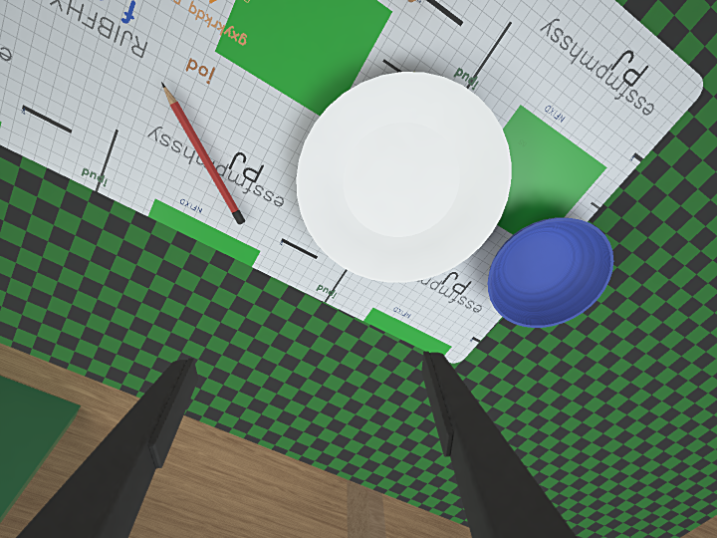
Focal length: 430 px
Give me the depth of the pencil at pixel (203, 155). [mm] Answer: 404 mm.
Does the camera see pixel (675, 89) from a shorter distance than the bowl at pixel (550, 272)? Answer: Yep.
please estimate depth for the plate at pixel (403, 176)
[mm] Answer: 424 mm.
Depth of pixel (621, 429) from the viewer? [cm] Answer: 61.3 cm.
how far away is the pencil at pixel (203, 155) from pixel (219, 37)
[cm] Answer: 10.3 cm.
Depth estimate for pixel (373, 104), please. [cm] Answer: 38.2 cm.
